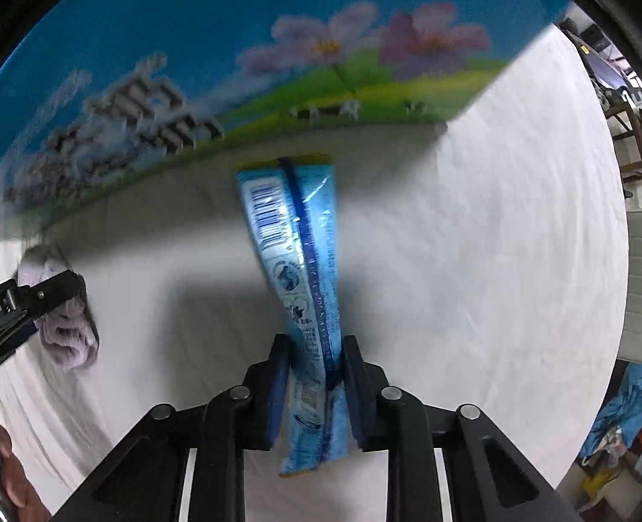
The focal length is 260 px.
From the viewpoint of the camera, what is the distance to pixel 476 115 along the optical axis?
0.362 ft

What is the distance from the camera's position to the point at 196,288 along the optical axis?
0.385ft

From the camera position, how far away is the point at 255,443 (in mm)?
58

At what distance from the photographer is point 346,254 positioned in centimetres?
11.5

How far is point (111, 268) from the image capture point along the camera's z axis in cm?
11.9

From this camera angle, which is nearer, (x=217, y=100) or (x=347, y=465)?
(x=217, y=100)

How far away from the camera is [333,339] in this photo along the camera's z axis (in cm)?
9.8

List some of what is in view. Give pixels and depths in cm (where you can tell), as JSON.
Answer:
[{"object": "box wall", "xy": [231, 72], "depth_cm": 6.1}, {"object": "cloth", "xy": [68, 332]}, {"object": "white tablecloth", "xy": [507, 242], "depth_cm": 11.2}, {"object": "chair", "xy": [631, 128]}, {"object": "long light-blue snack packet", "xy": [299, 264], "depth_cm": 9.3}]

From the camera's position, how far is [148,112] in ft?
0.216

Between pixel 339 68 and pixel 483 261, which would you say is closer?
pixel 339 68

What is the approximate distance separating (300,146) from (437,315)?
0.336 feet

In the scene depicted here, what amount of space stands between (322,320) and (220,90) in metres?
0.090

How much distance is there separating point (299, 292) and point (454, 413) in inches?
2.70

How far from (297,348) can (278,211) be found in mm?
53

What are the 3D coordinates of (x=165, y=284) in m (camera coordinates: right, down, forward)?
(-0.080, 0.011, 0.118)

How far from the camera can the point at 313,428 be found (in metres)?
0.100

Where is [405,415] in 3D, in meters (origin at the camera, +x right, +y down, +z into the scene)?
(0.024, 0.043, 0.061)
